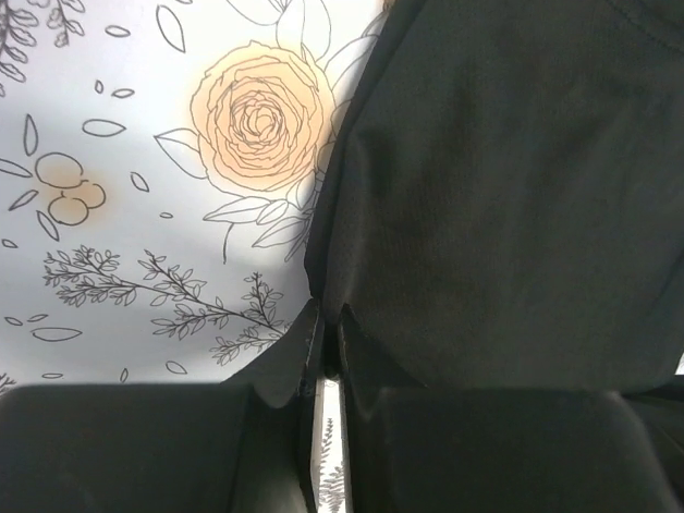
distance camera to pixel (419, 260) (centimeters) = 16
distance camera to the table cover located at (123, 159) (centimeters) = 10
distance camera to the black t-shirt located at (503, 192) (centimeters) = 17
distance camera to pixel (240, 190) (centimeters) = 12
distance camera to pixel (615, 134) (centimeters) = 18
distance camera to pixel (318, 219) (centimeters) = 13
